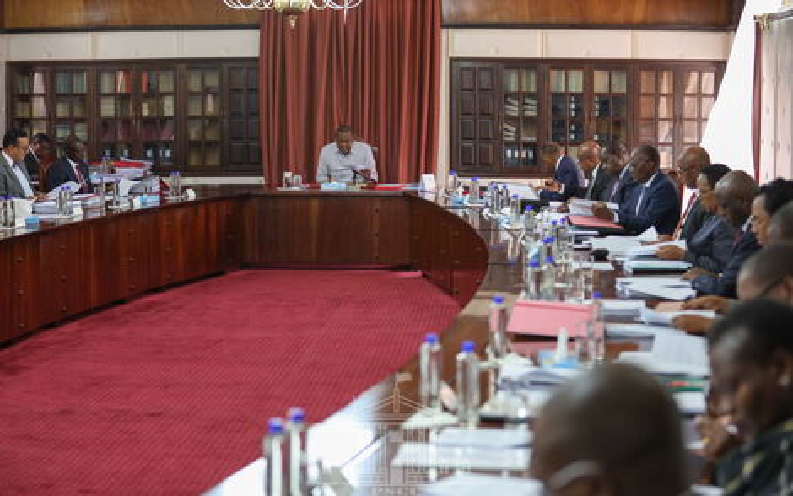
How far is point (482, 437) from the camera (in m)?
2.774
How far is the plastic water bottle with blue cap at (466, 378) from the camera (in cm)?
299.0
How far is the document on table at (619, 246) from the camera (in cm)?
673.4
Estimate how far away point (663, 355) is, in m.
3.597
